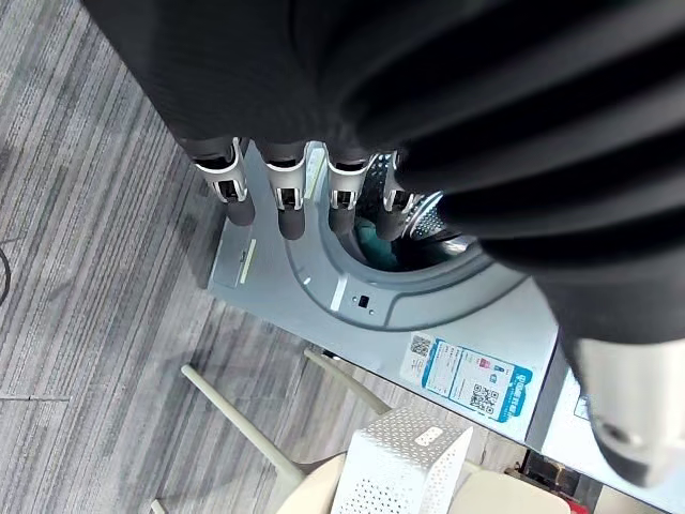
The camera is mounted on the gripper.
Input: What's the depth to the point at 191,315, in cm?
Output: 73.9 cm.
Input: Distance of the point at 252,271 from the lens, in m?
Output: 0.669 m.
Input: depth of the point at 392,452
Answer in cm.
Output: 49.0 cm.
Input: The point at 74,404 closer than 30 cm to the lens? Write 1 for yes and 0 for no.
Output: 0
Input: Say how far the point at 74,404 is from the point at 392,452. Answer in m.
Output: 0.602 m.
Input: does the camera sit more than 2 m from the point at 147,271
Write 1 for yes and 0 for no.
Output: 0
